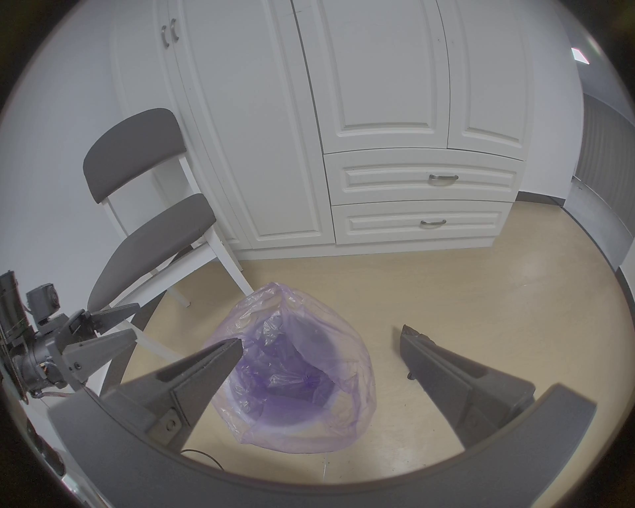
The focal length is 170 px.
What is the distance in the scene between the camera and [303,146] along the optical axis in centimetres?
46.8

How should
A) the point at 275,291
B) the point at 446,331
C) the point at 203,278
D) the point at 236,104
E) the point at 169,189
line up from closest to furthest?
1. the point at 275,291
2. the point at 236,104
3. the point at 446,331
4. the point at 169,189
5. the point at 203,278

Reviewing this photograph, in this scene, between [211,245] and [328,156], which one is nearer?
[211,245]

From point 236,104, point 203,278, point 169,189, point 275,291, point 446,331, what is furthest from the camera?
point 203,278

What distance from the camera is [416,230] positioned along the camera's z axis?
2.051ft

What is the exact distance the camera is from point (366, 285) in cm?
64.3

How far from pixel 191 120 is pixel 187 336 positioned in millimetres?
843

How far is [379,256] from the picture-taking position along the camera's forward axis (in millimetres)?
739

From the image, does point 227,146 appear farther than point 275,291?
Yes

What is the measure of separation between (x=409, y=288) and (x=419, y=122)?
1.825 feet

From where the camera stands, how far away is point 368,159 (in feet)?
1.55

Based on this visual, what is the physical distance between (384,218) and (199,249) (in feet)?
1.95

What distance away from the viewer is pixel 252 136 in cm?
45.2

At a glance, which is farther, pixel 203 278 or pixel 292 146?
pixel 203 278

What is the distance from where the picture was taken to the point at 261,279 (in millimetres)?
768

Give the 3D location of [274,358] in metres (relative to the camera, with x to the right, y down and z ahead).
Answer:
(-0.099, 0.235, 0.348)

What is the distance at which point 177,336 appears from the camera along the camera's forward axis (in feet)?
1.94

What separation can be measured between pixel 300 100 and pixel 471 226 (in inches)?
30.95

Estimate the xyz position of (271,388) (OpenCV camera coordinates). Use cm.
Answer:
(-11.2, 32.6, 34.5)

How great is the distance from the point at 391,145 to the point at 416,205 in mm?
234

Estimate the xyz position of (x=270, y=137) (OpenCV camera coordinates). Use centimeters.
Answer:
(-14.3, -36.2, 45.3)

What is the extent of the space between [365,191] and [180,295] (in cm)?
92.0

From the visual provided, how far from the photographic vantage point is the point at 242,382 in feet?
0.86
